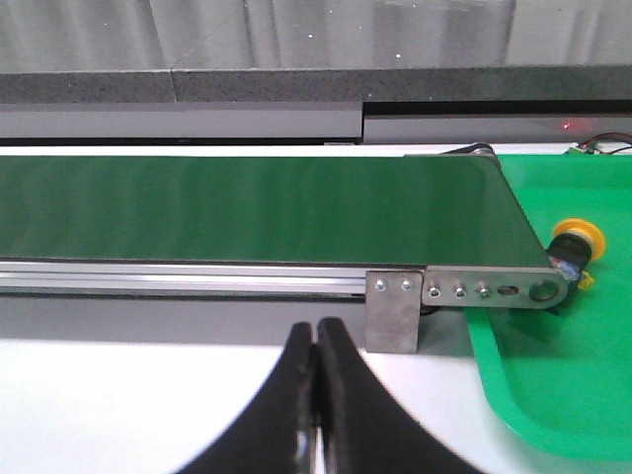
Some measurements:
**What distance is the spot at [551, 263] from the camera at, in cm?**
29.4 cm

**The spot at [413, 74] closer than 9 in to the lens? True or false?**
false

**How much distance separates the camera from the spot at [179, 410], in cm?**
29.7 cm

